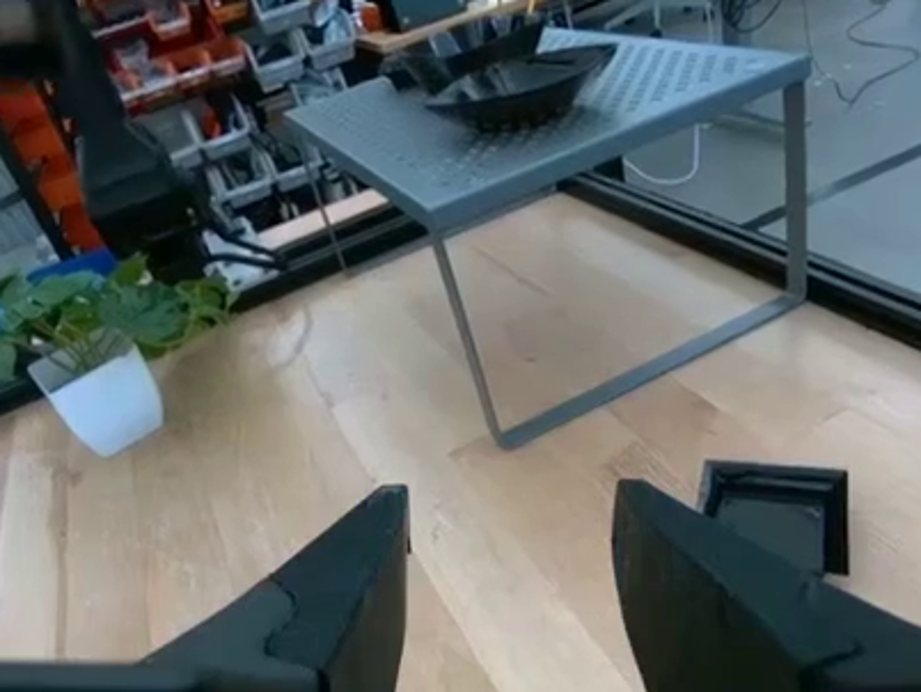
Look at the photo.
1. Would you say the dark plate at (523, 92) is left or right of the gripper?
Right
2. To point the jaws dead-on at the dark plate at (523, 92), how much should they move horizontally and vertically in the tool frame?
37 millimetres right, then 63 millimetres up
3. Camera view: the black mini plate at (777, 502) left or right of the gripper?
Right
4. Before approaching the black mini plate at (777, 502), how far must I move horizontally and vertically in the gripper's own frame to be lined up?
149 millimetres right, then 116 millimetres down
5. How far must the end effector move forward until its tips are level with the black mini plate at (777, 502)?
207 millimetres
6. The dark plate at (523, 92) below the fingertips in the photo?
No
